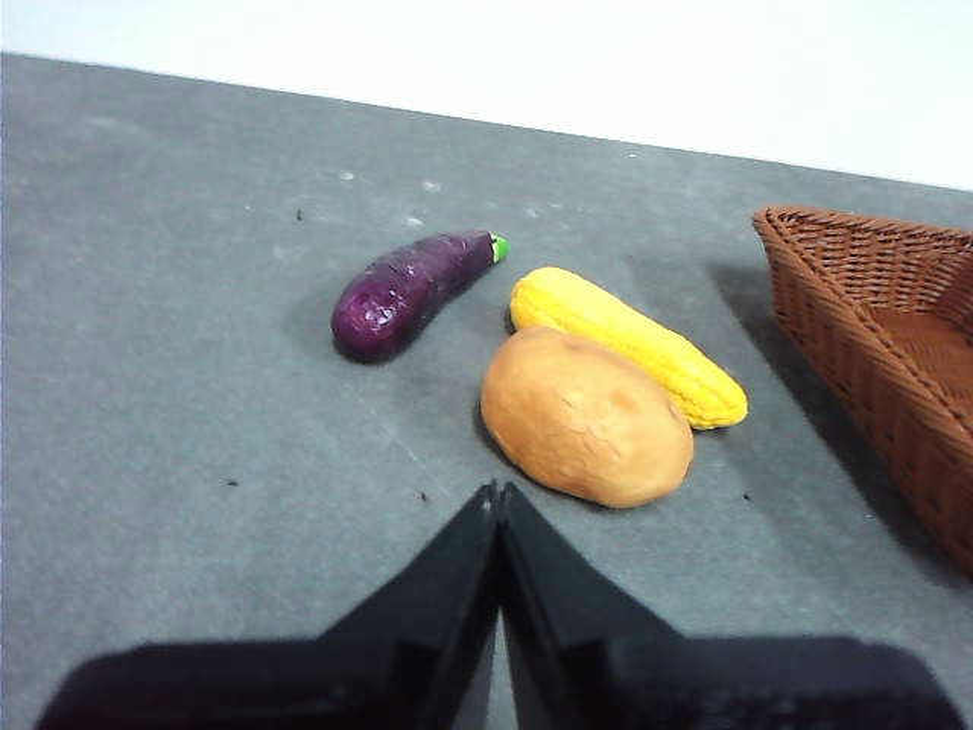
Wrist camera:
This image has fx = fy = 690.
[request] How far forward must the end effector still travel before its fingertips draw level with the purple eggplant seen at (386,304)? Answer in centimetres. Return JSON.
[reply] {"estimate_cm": 20.4}
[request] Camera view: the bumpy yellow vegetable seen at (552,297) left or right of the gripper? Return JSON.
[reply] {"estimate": "right"}
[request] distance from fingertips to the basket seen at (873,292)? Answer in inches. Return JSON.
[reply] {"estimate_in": 17.5}
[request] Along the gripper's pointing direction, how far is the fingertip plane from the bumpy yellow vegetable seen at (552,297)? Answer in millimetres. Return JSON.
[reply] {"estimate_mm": 231}
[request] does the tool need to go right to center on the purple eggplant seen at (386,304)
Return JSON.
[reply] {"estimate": false}
